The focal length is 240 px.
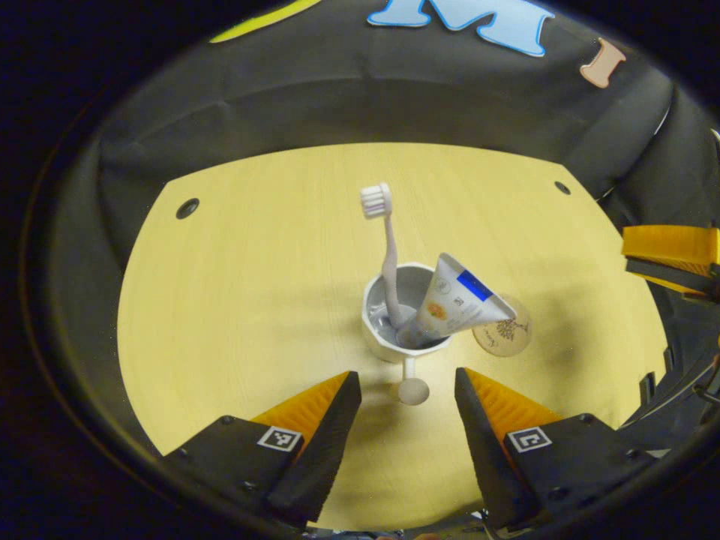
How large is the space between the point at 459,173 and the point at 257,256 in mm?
452

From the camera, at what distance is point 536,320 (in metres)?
0.285

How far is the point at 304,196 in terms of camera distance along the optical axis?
1.363 feet

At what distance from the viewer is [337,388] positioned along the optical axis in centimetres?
12.4

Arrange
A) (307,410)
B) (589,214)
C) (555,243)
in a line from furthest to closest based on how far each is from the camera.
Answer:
(589,214), (555,243), (307,410)

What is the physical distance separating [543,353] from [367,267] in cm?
31.0

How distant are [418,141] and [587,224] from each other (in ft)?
1.713

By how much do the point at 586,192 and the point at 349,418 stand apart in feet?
3.013

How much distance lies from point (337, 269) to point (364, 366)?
154mm

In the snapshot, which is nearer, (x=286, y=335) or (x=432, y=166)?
(x=286, y=335)

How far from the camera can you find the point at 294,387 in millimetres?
254

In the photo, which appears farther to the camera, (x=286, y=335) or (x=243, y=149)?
(x=243, y=149)

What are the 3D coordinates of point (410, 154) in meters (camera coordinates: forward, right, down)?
(0.496, 0.108, -0.312)

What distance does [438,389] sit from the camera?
0.250m

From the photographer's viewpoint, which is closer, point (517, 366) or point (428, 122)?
point (517, 366)

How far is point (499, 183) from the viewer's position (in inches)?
17.71

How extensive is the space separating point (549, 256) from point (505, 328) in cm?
20.5

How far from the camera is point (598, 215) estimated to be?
41.5cm

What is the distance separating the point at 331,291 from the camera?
320 millimetres

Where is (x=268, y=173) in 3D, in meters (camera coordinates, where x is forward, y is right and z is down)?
(0.461, -0.212, -0.237)

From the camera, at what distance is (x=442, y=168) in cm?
47.0

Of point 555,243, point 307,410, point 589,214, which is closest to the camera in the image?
point 307,410

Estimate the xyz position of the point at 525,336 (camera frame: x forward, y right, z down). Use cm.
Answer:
(27.3, 23.7, 11.3)
